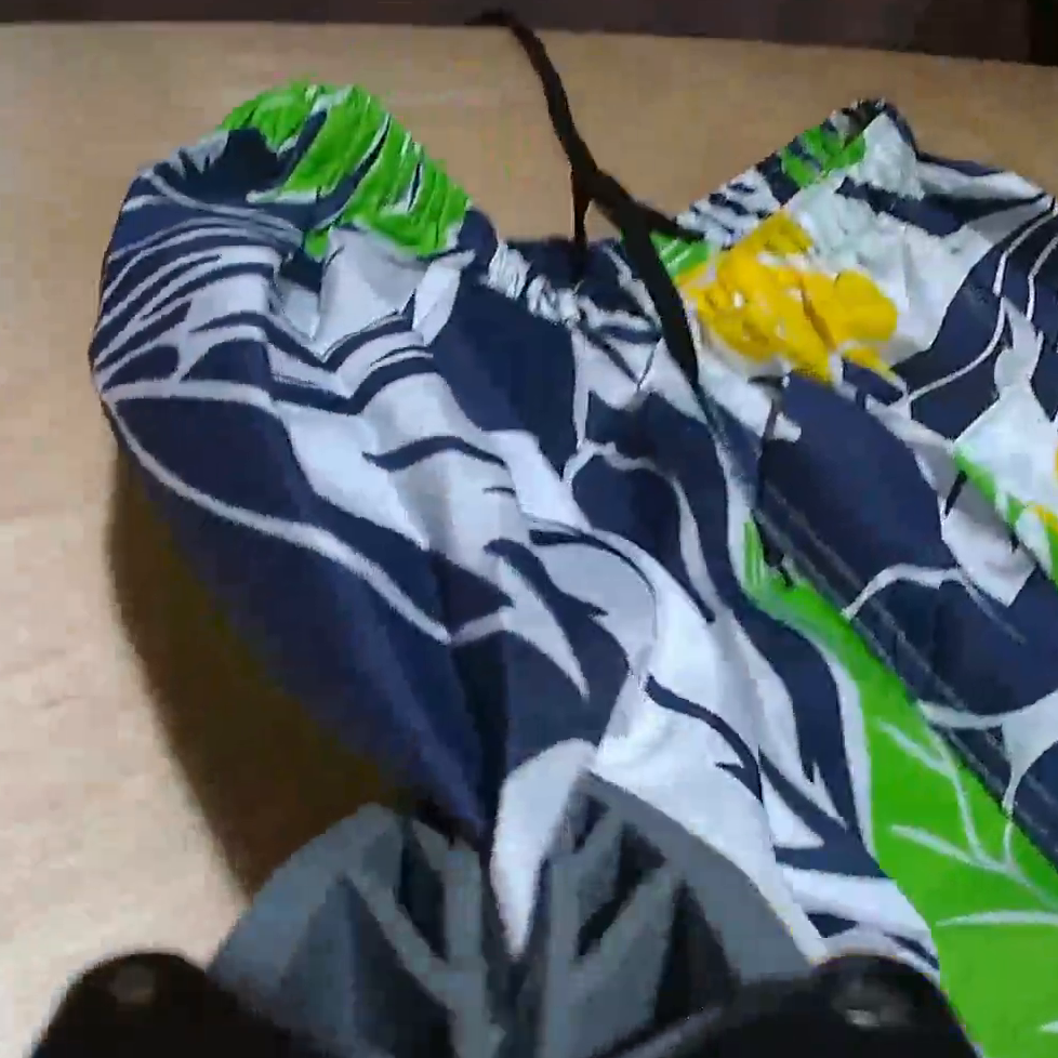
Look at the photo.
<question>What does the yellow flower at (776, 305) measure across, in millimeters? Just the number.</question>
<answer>57</answer>
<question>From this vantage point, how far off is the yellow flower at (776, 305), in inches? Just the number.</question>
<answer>12.7</answer>
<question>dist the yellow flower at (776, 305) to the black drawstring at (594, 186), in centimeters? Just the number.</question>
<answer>8.3</answer>
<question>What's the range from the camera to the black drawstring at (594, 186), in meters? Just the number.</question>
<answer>0.364</answer>
